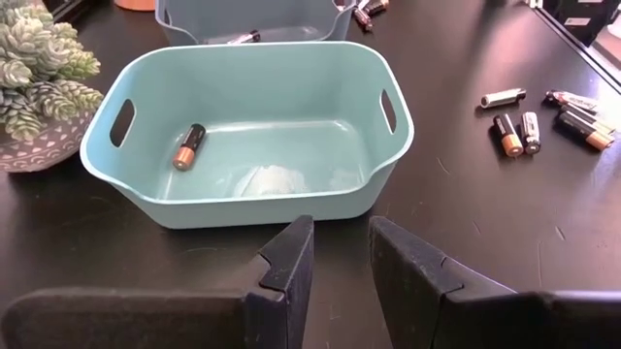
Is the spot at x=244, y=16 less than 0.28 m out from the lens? nope
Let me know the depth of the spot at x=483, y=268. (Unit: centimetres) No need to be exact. Around 22 cm.
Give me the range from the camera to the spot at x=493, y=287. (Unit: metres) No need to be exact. 0.06 m or so.
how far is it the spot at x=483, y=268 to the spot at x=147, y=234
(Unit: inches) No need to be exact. It's about 10 in.
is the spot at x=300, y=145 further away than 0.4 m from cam nope
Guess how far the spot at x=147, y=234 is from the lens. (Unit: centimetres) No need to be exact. Its depth is about 24 cm.
